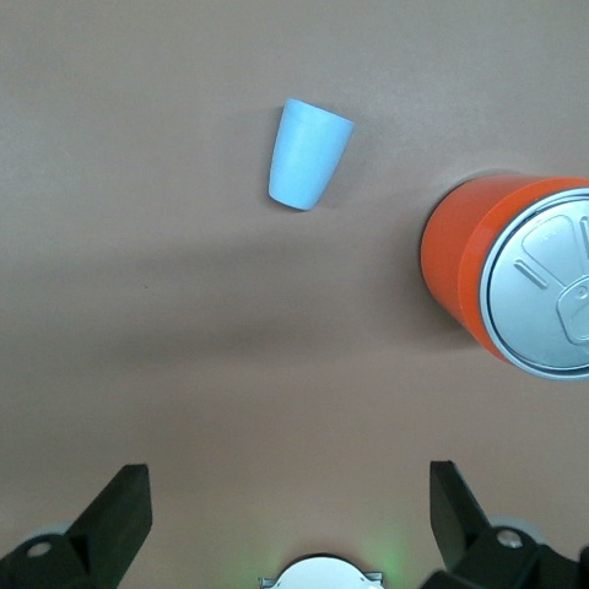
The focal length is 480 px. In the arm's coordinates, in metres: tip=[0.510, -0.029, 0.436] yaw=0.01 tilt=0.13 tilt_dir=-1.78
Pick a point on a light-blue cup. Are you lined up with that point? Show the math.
Light-blue cup: at (312, 140)
Spot straight below the gripper: (319, 259)
Error right in the image ≈ -0.005 m
Error up in the image ≈ 0.137 m
Image right, in the arm's axes = (cos(yaw), sin(yaw)) = (cos(0.01), sin(0.01)) = (1.000, 0.010)
Image up, in the arm's axes = (-sin(yaw), cos(yaw)) = (-0.010, 1.000)
Move = error right · image right + error up · image up = -0.005 · (1.000, 0.010) + 0.137 · (-0.010, 1.000) = (-0.006, 0.137) m
New position = tip + move = (0.510, -0.029) + (-0.006, 0.137) = (0.504, 0.108) m
Distance to move = √((-0.006)² + 0.137²) = 0.137 m
Lined up (within 0.02 m)? 0.137 ≥ 0.02, so no
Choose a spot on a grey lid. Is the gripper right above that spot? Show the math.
Grey lid: at (582, 273)
Spot straight below the gripper: (319, 259)
Error right in the image ≈ 0.221 m
Error up in the image ≈ 0.021 m, ignoring height (the point only appears below the landing spot because of the viewpoint)
Image right, in the arm's axes = (cos(yaw), sin(yaw)) = (cos(0.01), sin(0.01)) = (1.000, 0.010)
Image up, in the arm's axes = (-sin(yaw), cos(yaw)) = (-0.010, 1.000)
Move = error right · image right + error up · image up = 0.221 · (1.000, 0.010) + 0.021 · (-0.010, 1.000) = (0.221, 0.023) m
New position = tip + move = (0.510, -0.029) + (0.221, 0.023) = (0.731, -0.006) m
Distance to move = √(0.221² + 0.023²) = 0.222 m
Lined up (within 0.02 m)? 0.222 ≥ 0.02, so no
